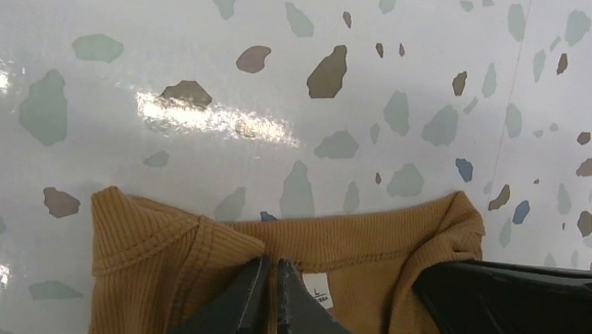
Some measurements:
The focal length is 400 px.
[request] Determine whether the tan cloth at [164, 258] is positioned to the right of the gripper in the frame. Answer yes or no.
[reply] no
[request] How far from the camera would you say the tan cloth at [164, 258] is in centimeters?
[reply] 12.6cm
